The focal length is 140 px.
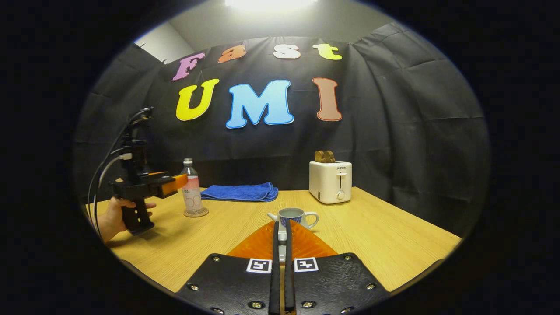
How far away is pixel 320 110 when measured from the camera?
681 mm

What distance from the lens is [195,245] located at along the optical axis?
0.21 m

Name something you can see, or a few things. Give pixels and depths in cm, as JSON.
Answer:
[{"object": "bottle", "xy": [191, 194], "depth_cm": 35.3}, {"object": "towel", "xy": [239, 192], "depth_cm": 58.0}, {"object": "table", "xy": [372, 236], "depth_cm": 22.4}, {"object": "teapot lid", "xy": [282, 237], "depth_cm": 10.2}]

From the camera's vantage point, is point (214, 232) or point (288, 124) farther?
point (288, 124)

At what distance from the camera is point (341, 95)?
683mm

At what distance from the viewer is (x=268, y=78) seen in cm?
67.1

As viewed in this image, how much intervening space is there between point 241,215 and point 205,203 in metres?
0.19

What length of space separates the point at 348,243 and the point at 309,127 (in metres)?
0.60

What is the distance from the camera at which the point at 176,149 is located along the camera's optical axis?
666 mm

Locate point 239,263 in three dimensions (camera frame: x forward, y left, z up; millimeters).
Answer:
(59, 24, -69)

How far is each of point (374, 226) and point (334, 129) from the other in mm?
573

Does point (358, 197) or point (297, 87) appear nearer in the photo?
point (358, 197)

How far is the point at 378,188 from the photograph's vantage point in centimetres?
60.7

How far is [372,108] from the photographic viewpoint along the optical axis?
2.055 ft

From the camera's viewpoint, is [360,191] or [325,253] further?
[360,191]

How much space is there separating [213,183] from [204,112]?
0.46 metres

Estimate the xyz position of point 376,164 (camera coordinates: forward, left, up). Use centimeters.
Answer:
(62.5, -51.3, -2.1)

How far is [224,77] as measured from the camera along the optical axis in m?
0.67
